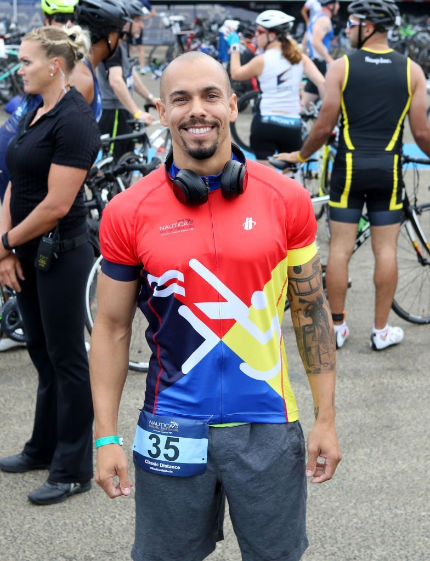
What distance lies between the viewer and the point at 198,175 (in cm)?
227

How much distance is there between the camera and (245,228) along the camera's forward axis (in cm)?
224

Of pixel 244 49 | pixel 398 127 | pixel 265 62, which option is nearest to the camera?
pixel 398 127

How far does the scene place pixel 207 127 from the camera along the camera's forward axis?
7.31 ft

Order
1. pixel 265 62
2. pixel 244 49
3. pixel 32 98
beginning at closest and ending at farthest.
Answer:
1. pixel 32 98
2. pixel 265 62
3. pixel 244 49

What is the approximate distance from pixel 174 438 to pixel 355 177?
339 centimetres

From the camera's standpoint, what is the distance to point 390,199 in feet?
17.5

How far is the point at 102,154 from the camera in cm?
689

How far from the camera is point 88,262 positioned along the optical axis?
12.5ft

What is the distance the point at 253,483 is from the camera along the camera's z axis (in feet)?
7.38

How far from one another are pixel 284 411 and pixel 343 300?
3.34 m

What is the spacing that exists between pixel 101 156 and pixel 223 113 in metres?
4.79

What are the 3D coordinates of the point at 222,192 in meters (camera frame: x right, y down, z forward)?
(0.02, -0.24, 2.23)

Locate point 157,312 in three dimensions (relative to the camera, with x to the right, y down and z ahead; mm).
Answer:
(-163, 90, 2303)

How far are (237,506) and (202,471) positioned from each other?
0.15m

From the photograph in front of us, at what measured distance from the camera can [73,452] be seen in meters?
3.84

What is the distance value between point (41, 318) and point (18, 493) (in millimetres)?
885

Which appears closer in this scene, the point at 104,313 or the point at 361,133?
the point at 104,313

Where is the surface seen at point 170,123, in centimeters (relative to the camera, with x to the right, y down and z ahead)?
(-12, -44, 226)

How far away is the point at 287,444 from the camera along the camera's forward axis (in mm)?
2297

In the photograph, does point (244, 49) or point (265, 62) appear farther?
point (244, 49)

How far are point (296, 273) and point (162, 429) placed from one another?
1.97 ft

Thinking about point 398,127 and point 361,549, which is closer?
point 361,549
